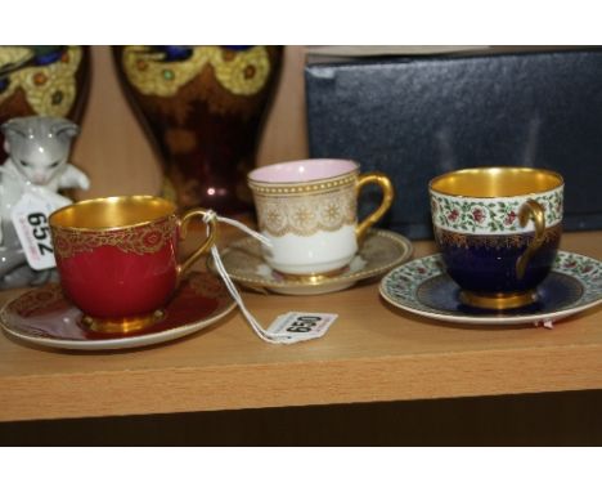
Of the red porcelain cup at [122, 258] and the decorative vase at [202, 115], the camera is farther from the decorative vase.
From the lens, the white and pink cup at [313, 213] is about 75.6cm away.
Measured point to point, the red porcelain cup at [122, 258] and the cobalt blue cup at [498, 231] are 17.6cm apart.
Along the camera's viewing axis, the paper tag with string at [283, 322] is 72.7cm out.
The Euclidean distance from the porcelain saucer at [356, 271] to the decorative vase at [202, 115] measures 14.0cm.
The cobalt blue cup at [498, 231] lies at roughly 69.8cm from the camera.
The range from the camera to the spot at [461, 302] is 72.6cm.
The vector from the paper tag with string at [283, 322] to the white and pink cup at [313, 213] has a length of 6.3cm.
